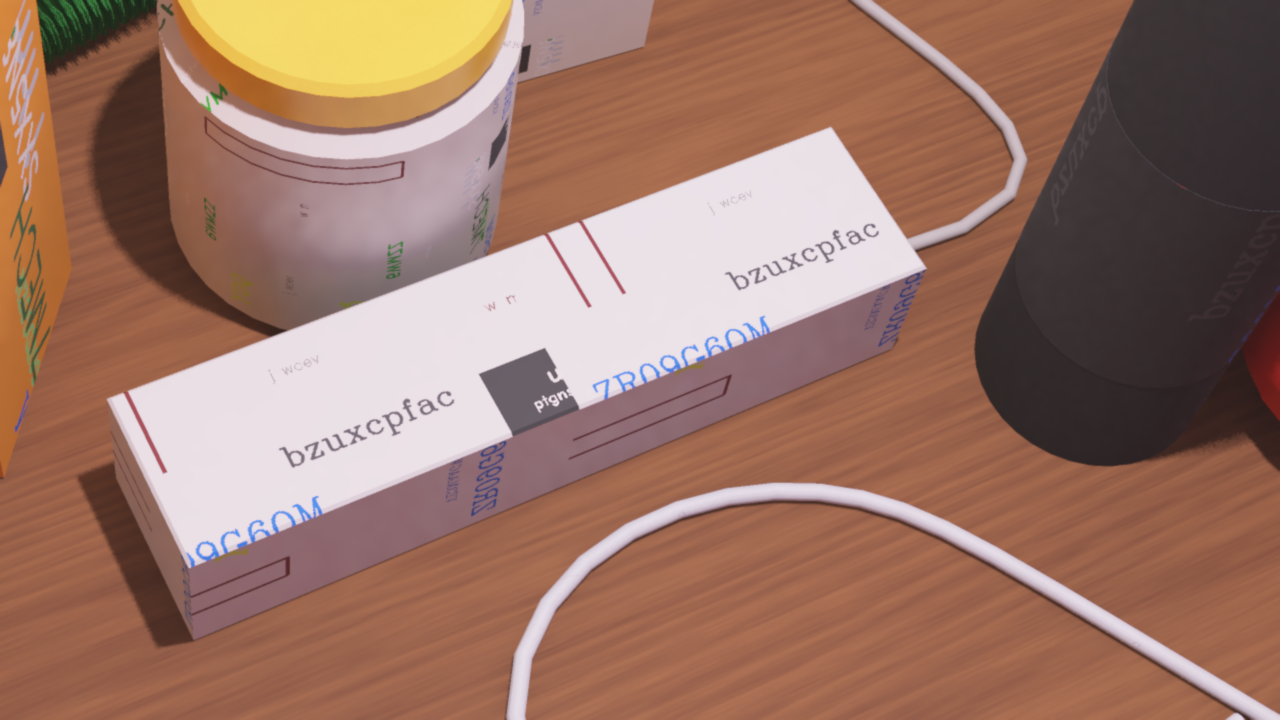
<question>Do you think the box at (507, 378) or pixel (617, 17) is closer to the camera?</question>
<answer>the box at (507, 378)</answer>
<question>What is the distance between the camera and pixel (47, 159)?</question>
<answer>54.3 cm</answer>
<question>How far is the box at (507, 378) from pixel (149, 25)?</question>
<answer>16.2 cm</answer>
